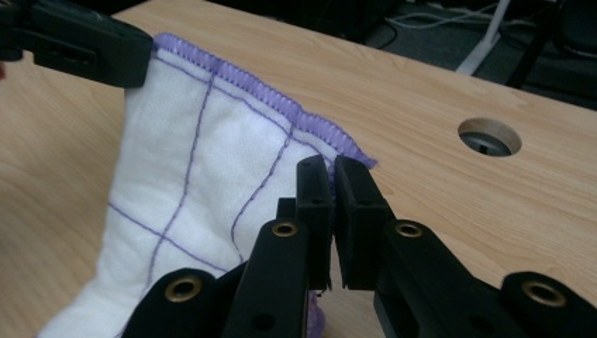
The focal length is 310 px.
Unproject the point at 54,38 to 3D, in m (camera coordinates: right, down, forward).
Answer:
(-0.092, -0.049, 0.115)

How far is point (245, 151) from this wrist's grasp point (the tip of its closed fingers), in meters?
0.038

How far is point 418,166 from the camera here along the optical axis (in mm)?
243

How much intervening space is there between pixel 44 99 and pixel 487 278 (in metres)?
0.447

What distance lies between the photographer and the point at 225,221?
5.57 inches

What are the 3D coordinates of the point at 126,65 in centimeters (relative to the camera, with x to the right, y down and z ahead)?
(-7.2, -4.3, 12.8)

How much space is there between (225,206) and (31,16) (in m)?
0.101

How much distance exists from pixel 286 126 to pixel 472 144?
0.220m

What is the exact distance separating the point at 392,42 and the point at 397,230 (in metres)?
1.721

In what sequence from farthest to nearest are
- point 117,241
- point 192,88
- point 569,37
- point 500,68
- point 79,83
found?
point 500,68
point 569,37
point 79,83
point 117,241
point 192,88

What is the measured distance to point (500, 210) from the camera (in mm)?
213

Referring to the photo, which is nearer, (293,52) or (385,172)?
(385,172)

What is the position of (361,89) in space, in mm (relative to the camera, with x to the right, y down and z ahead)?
(65, -82, 316)

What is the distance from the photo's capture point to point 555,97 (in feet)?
3.960

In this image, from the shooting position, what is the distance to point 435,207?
217 millimetres

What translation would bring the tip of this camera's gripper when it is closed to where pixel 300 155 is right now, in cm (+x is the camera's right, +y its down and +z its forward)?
(-0.8, -1.1, -0.6)

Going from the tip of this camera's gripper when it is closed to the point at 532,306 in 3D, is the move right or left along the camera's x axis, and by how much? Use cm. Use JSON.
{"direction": "right", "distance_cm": 3.0}

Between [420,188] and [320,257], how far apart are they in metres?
0.176

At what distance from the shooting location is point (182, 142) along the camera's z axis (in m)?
0.145

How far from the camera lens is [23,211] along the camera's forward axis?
23.4cm

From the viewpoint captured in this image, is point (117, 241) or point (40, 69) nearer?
point (117, 241)

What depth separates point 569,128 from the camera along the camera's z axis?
0.263 meters

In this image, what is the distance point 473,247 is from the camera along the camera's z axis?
196mm

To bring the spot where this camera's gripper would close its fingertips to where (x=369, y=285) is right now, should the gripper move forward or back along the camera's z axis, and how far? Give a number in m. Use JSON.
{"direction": "back", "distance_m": 0.035}

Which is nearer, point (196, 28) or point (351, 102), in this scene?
point (351, 102)

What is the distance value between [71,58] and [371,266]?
0.439 ft

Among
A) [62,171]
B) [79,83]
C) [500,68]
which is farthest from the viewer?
[500,68]
